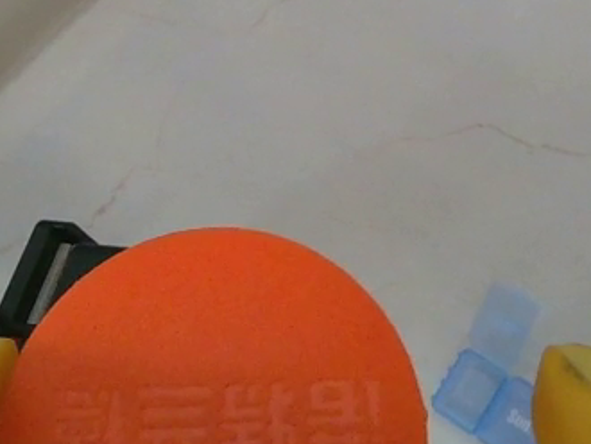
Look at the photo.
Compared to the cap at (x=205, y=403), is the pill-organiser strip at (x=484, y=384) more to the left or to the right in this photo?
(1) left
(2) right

2

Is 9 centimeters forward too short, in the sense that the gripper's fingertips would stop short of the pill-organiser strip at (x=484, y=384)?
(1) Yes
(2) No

1

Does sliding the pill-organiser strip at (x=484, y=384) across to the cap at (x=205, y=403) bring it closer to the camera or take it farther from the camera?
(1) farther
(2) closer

2

